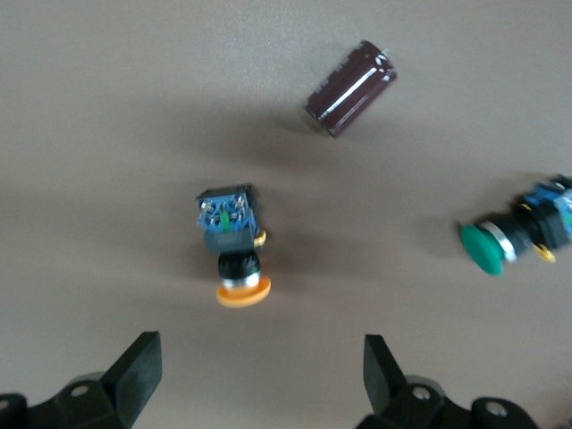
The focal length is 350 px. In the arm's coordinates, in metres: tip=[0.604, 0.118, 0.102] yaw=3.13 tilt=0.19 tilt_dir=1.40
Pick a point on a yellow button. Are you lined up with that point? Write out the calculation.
Yellow button: pixel (234, 250)
Where the gripper would land: (276, 254)
Offset right in the picture ≈ -0.027 m
Offset up in the picture ≈ 0.015 m
Picture right, in the arm's axes = (cos(yaw), sin(yaw)) = (cos(3.13), sin(3.13)) = (-1.000, 0.012)
Picture up, in the arm's axes = (-sin(yaw), cos(yaw)) = (-0.012, -1.000)
Move = offset right × picture right + offset up × picture up = -0.027 × (-1.000, 0.012) + 0.015 × (-0.012, -1.000) = (0.027, -0.015) m
New position = tip + move = (0.604, 0.118) + (0.027, -0.015) = (0.631, 0.103) m
Distance to move = √(0.027² + (-0.015)²) = 0.031 m
Lined up (within 0.02 m)? 0.031 ≥ 0.02, so no
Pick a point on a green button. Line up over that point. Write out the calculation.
Green button: pixel (490, 247)
Where the gripper would land: (276, 254)
Offset right in the picture ≈ 0.143 m
Offset up in the picture ≈ 0.018 m
Picture right, in the arm's axes = (cos(yaw), sin(yaw)) = (cos(3.13), sin(3.13)) = (-1.000, 0.012)
Picture up, in the arm's axes = (-sin(yaw), cos(yaw)) = (-0.012, -1.000)
Move = offset right × picture right + offset up × picture up = 0.143 × (-1.000, 0.012) + 0.018 × (-0.012, -1.000) = (-0.143, -0.016) m
New position = tip + move = (0.604, 0.118) + (-0.143, -0.016) = (0.461, 0.102) m
Distance to move = √((-0.143)² + (-0.016)²) = 0.144 m
Lined up to begin with (within 0.02 m)? 0.144 ≥ 0.02, so no
